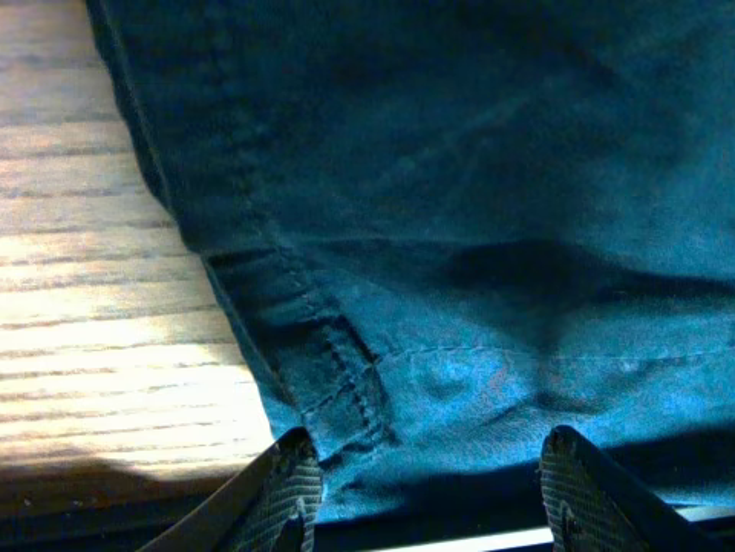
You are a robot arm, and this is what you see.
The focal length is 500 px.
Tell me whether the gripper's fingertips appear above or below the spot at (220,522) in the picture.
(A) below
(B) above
B
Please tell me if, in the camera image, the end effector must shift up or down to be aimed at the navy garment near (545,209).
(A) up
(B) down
A
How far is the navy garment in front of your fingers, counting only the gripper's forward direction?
0.6 centimetres
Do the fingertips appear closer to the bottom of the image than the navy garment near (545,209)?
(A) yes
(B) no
A
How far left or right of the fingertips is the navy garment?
1.9 centimetres right
